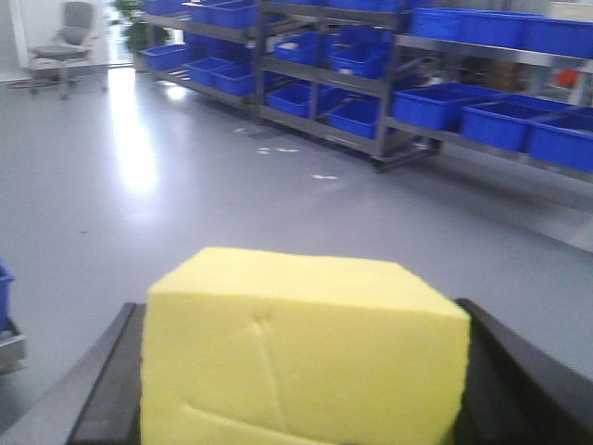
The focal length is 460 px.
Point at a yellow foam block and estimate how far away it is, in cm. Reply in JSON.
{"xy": [271, 348], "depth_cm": 8.2}
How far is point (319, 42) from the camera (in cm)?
316.9
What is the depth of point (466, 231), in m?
2.28
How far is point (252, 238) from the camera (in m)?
2.17
